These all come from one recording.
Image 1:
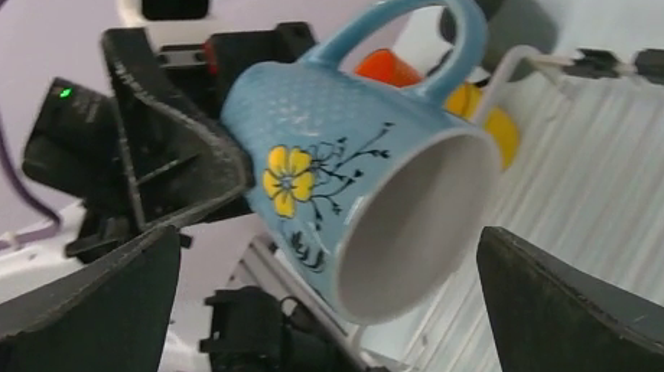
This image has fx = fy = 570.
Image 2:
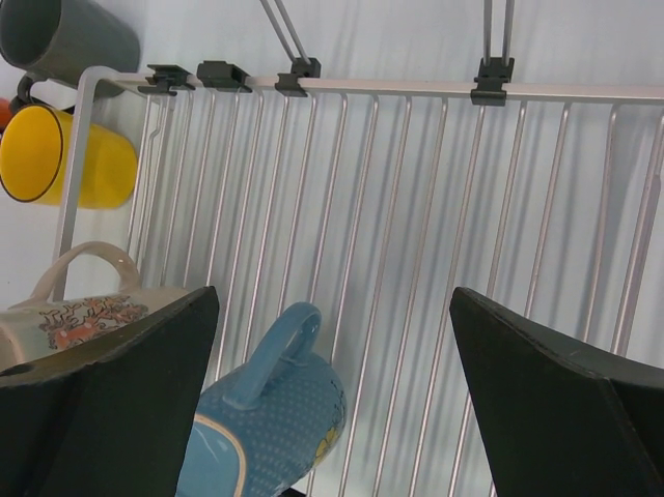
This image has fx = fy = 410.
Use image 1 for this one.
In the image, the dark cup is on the right.
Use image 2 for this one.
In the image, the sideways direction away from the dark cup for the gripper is right.
